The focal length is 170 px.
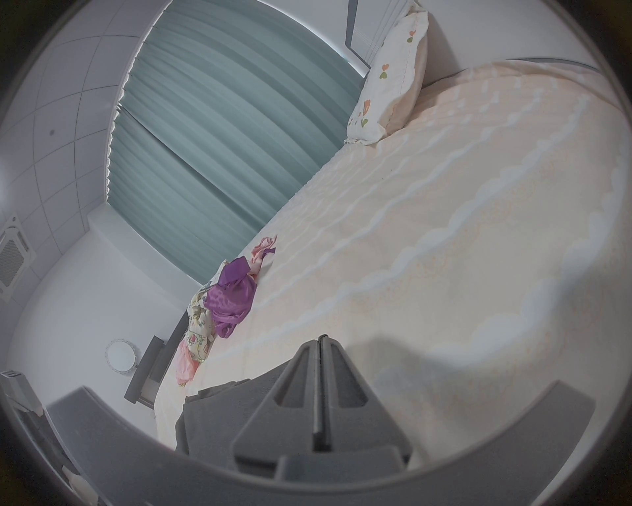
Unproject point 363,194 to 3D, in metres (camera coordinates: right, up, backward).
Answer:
(0.076, 0.092, -0.255)

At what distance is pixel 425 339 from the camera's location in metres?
0.08

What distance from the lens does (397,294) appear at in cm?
11.0

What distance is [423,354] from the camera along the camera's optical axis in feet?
0.24

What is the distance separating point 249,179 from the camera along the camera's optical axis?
1.41m

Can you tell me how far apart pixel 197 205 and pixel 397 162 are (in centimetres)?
200.6

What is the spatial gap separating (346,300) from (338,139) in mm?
1383

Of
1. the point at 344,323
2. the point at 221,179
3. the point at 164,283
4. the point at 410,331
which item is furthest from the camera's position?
the point at 164,283

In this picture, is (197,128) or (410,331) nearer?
(410,331)

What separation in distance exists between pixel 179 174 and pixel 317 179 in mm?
1631

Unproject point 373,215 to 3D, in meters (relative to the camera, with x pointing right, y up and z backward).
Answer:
(0.069, 0.045, -0.196)

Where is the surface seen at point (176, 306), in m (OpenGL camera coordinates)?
(-2.092, -0.802, -2.058)

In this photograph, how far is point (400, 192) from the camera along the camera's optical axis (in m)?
0.18

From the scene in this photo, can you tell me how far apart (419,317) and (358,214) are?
0.17 m

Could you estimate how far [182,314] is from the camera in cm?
207.6

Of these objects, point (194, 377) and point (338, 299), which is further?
point (194, 377)

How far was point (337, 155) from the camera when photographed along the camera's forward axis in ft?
2.57

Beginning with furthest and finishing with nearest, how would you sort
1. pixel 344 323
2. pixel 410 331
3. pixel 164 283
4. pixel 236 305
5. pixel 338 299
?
pixel 164 283, pixel 236 305, pixel 338 299, pixel 344 323, pixel 410 331

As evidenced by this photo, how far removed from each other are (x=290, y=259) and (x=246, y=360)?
186 mm

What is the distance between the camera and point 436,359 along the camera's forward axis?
0.07 metres

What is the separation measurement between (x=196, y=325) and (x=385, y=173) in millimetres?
544

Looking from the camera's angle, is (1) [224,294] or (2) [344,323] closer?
(2) [344,323]

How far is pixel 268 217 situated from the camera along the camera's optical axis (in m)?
1.65
